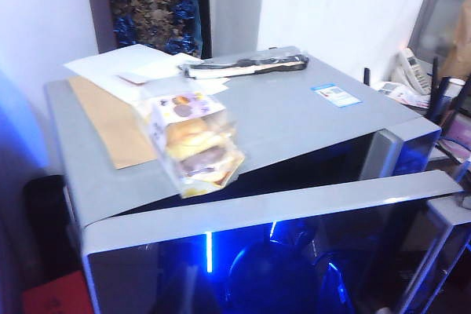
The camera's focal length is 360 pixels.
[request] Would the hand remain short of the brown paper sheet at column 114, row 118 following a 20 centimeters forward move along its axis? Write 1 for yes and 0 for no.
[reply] 1
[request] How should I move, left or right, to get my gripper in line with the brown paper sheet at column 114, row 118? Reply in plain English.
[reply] To center on the brown paper sheet at column 114, row 118, the arm must translate left.
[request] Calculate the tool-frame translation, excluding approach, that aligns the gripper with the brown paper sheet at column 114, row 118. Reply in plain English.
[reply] To center the brown paper sheet at column 114, row 118 on the tool axis, the gripper moves 13.0 centimeters left and 12.1 centimeters down.
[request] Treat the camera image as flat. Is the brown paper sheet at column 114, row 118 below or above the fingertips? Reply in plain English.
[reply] In the camera image, the brown paper sheet at column 114, row 118 is above the fingertips.
